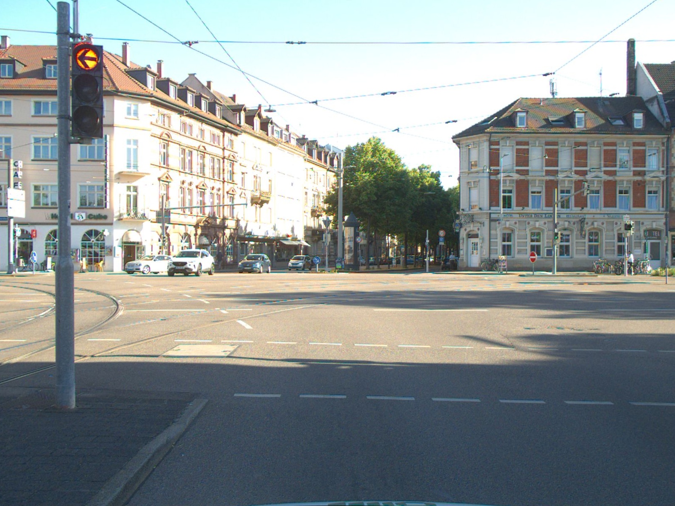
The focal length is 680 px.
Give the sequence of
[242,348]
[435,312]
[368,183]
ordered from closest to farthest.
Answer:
[242,348] → [435,312] → [368,183]

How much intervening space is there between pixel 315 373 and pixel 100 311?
931 cm

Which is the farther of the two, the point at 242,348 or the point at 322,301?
the point at 322,301

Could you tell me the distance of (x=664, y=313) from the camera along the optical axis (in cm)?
1644

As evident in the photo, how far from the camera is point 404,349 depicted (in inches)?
405

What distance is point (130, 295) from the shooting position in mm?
21415

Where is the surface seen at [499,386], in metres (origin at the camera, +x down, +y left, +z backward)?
(1.44, -1.85, -7.73)

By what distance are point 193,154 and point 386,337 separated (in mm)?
58494

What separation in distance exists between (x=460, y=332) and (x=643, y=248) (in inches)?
2020

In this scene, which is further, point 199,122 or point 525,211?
point 199,122

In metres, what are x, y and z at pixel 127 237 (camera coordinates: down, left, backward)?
(-1.24, 17.63, -57.39)

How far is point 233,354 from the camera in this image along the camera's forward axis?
31.1ft

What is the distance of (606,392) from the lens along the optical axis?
24.6ft

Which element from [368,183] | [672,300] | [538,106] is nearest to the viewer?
[672,300]

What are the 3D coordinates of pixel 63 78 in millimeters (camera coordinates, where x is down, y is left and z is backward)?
(-1490, 2451, -6116)

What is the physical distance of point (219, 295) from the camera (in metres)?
21.5

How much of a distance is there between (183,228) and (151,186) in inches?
270

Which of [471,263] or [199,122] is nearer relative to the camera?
[471,263]

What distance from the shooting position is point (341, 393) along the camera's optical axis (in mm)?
7206

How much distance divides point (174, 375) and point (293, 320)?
618cm

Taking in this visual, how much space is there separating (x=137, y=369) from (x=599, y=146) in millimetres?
56549

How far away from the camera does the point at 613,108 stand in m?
61.0

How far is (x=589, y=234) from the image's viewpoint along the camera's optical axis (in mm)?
58348
